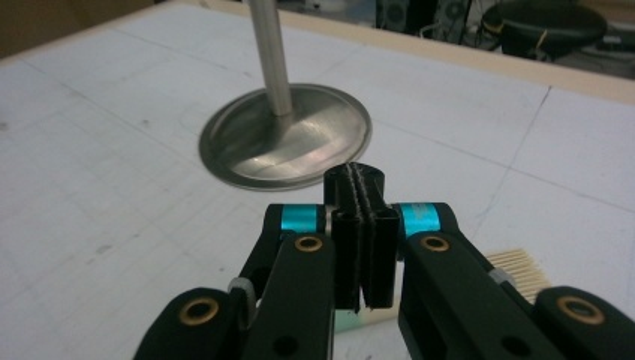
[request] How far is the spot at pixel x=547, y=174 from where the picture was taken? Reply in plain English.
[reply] The depth is 22.4 cm.
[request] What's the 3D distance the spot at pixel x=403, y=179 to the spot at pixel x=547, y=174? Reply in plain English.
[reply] approx 9.8 cm
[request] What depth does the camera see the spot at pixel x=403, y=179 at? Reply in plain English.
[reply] 23.1 cm from the camera.
